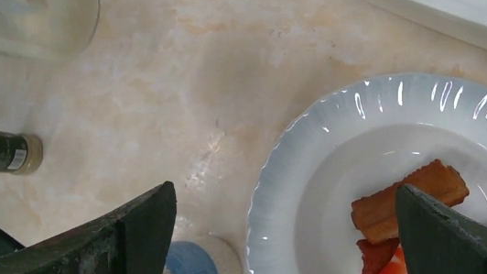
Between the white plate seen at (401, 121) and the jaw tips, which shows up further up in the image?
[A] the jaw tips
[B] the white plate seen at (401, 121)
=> B
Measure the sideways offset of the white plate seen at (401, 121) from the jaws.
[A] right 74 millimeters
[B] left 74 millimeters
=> A
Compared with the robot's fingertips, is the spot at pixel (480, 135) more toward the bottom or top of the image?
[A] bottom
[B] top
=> B
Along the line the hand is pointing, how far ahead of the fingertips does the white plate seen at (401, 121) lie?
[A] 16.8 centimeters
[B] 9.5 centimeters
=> B
